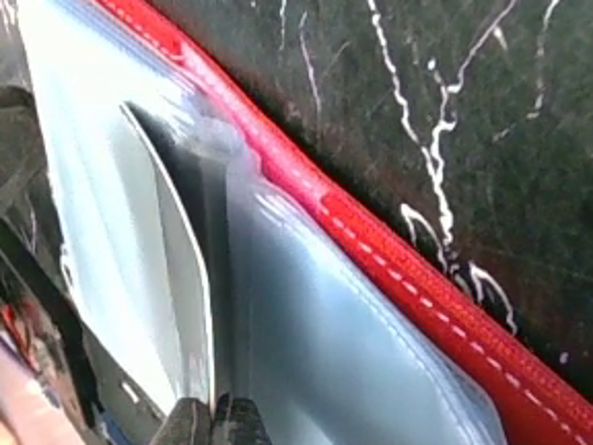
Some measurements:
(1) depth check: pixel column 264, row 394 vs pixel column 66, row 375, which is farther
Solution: As for pixel column 264, row 394 and pixel column 66, row 375, the farther away is pixel column 66, row 375.
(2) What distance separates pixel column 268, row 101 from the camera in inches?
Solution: The range from the camera to pixel column 268, row 101 is 5.5 inches.
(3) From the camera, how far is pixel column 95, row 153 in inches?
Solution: From the lens, pixel column 95, row 153 is about 7.0 inches away.
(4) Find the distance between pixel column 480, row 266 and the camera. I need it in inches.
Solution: The range from the camera to pixel column 480, row 266 is 4.4 inches.
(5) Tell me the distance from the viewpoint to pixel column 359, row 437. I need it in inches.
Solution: Pixel column 359, row 437 has a depth from the camera of 5.1 inches.
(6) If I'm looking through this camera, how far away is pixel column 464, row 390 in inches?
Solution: In camera coordinates, pixel column 464, row 390 has a depth of 4.4 inches.
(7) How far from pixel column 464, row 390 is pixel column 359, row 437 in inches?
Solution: The distance of pixel column 359, row 437 from pixel column 464, row 390 is about 1.0 inches.
